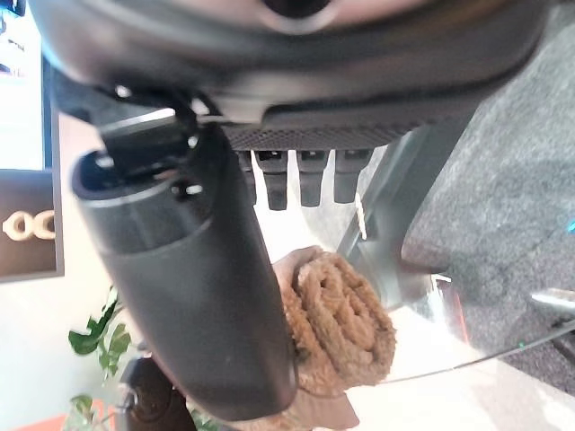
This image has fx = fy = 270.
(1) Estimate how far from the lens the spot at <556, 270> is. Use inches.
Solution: Around 17.9 inches.
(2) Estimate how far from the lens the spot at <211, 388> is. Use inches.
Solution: Around 4.0 inches.
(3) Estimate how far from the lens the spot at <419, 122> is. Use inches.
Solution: Around 2.5 inches.
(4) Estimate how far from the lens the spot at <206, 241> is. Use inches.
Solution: Around 2.6 inches.
